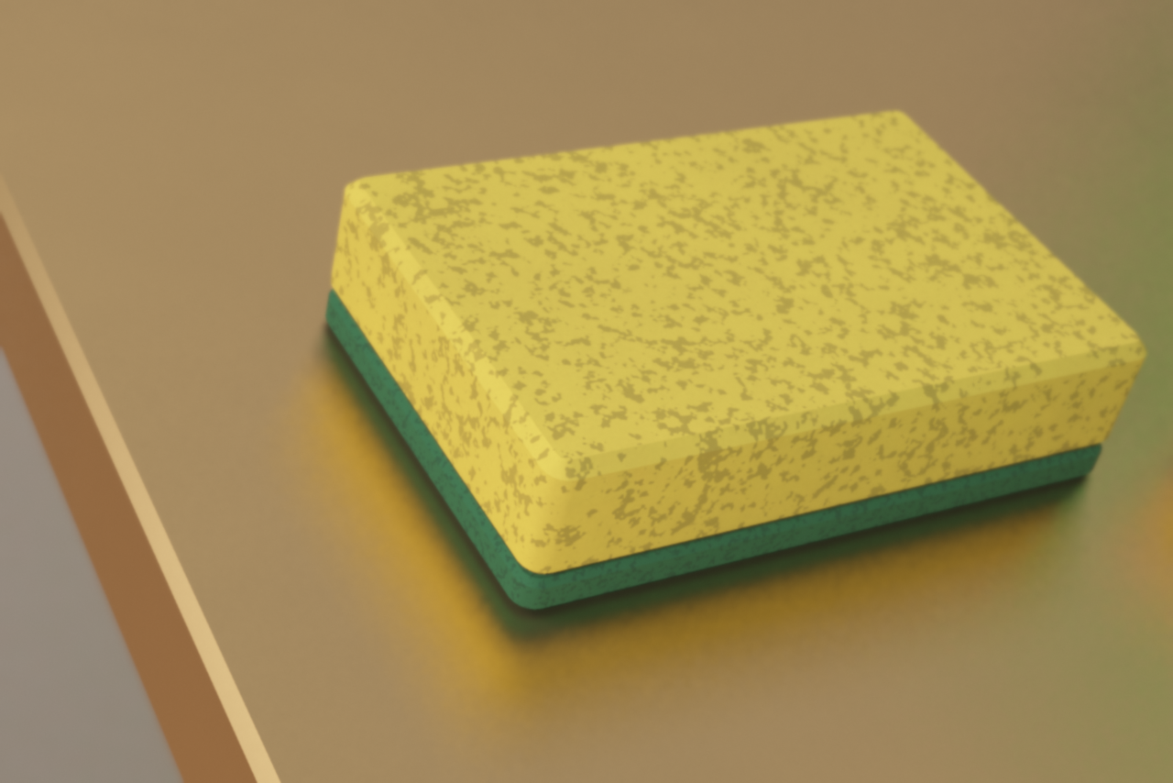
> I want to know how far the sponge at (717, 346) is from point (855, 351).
2.2 cm.
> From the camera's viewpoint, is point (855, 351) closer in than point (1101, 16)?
Yep.
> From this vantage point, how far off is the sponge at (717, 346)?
30.7 cm.
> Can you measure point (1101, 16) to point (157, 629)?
28.5 cm.
